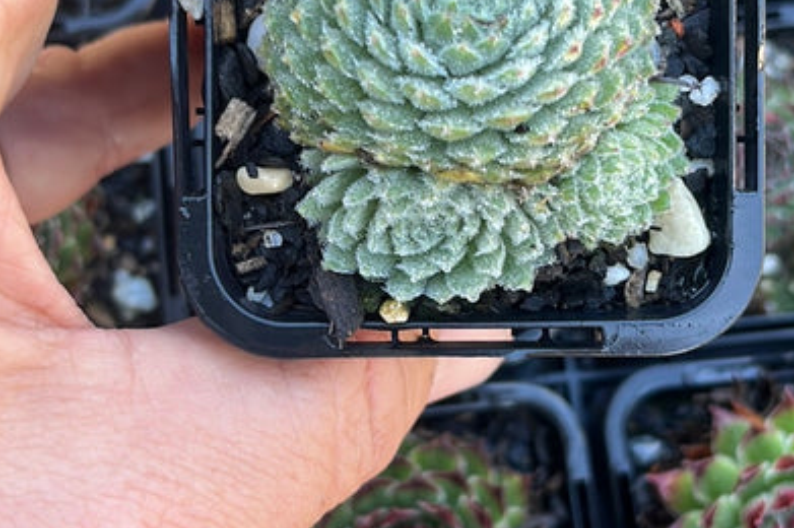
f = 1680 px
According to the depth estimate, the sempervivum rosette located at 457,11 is 181 millimeters from the camera.
